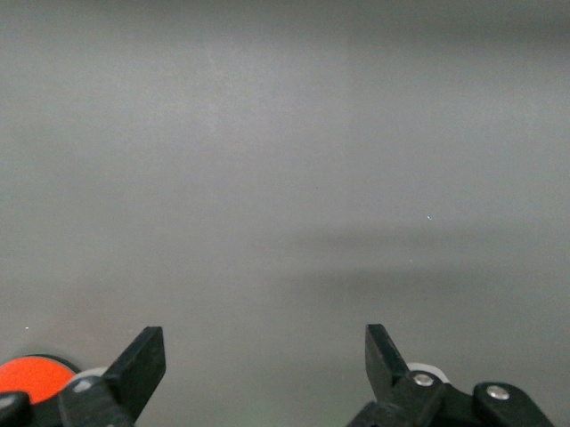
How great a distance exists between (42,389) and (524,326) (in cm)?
84.2

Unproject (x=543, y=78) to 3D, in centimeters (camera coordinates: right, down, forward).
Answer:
(39.1, -21.2, 52.3)

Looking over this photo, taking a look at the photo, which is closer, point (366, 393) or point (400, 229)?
point (400, 229)

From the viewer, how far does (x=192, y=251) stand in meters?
0.575

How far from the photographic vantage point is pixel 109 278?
0.584m

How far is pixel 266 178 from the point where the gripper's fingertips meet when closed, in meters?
0.408

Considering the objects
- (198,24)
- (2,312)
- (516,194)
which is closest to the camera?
(198,24)

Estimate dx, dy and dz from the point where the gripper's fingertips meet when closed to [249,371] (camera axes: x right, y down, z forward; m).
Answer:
(-0.058, 0.214, 0.452)

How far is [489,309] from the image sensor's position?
593 millimetres

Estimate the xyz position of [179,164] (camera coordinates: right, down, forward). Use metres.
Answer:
(-0.172, -0.085, 0.548)

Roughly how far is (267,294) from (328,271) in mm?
110

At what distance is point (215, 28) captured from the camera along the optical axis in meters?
0.511

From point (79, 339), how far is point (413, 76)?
0.712 m

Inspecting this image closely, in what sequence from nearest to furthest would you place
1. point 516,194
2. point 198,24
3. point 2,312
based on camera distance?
1. point 198,24
2. point 516,194
3. point 2,312

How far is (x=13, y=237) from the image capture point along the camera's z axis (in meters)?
0.570

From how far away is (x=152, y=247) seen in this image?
57.4 centimetres

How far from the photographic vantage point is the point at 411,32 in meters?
0.512

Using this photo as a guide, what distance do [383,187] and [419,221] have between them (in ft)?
0.276

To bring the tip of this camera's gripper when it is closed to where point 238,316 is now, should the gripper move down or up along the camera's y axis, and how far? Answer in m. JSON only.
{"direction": "down", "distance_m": 0.109}

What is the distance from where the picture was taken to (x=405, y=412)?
0.288 ft

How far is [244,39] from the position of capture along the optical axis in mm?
514

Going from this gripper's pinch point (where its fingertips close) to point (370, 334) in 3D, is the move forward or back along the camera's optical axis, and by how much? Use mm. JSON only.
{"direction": "back", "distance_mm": 26}

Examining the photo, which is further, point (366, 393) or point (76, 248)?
point (366, 393)

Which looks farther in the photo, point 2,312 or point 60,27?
point 2,312

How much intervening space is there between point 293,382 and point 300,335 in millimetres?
94

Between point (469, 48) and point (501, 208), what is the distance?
257 mm

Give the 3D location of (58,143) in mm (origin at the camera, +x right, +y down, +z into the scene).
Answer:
(-364, -117, 542)
